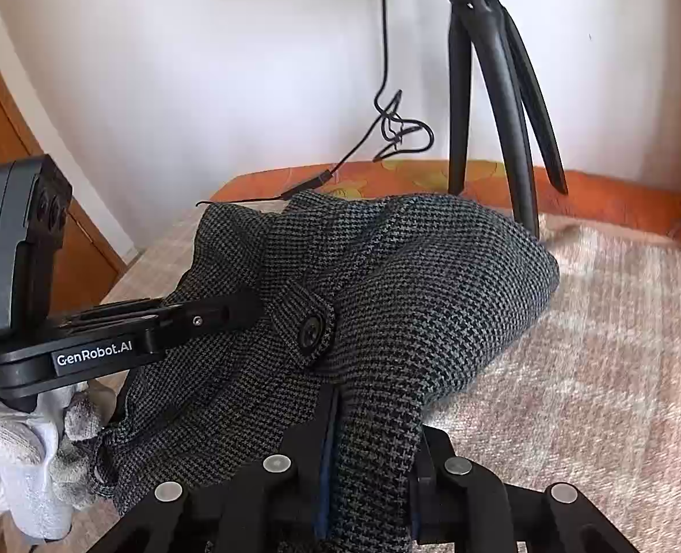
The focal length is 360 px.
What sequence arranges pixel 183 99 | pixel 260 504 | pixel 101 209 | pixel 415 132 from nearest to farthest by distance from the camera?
pixel 260 504, pixel 415 132, pixel 183 99, pixel 101 209

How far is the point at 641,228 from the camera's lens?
0.183 metres

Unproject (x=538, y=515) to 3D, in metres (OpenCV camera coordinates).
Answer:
(0.042, 0.051, 0.054)

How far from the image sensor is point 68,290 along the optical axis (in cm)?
118.1

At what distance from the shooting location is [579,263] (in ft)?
0.591

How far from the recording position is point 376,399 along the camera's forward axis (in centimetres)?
9.1

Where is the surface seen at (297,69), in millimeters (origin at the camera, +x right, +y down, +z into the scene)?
(-51, -235, 353)

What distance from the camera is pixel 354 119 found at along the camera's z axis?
1.207ft

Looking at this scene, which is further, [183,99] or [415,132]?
[183,99]

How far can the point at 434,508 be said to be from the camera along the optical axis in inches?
2.42

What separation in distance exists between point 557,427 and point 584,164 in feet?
0.777

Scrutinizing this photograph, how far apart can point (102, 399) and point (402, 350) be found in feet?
0.567

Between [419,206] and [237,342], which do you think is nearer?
[419,206]

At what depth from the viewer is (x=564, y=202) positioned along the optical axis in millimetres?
231

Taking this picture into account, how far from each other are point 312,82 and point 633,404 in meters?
0.402

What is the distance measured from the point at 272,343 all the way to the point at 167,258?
336 millimetres

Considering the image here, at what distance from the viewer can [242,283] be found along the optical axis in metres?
0.179

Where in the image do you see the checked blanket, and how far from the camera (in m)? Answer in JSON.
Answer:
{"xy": [645, 365], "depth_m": 0.122}
